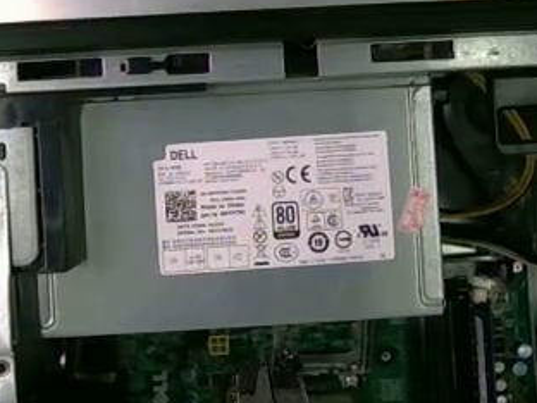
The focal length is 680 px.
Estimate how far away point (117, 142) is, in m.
0.22
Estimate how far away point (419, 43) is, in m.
0.22
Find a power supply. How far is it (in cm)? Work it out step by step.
Pixel: (259, 207)
Edge pixels: (230, 88), (243, 323)
Size in pixels = sqrt((243 - 230)^2 + (323 - 88)^2) = 235 px
Physical size: about 7.7 cm
Distance = focal length * physical size / size in pixels = 680 * 7.7 / 235 = 22.3 cm
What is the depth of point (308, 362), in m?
0.36
